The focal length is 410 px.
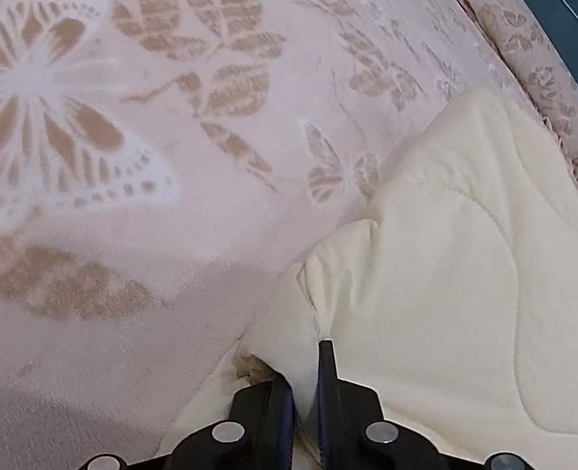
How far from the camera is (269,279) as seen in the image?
0.478 feet

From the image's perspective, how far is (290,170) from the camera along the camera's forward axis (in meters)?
0.176

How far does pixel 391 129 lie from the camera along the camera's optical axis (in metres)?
0.262

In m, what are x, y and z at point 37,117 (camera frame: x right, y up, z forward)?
(-0.079, 0.037, 0.106)

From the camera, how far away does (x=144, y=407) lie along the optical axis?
0.322 ft

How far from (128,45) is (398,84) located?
22.9 cm

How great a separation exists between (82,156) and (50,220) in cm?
2.5

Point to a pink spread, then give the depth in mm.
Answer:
(39, 115), 107 mm

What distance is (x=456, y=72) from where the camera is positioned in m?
0.482

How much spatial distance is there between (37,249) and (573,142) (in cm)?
133.9

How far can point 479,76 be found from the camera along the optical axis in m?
0.593

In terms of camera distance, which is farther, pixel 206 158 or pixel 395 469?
pixel 206 158

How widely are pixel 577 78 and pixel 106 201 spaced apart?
1632mm

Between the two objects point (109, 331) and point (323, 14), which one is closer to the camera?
point (109, 331)

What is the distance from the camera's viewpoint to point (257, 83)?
0.607 ft

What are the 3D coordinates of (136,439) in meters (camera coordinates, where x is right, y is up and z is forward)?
(-0.041, -0.054, 0.093)

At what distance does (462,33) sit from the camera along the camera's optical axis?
2.330 feet

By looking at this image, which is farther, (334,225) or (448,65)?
(448,65)
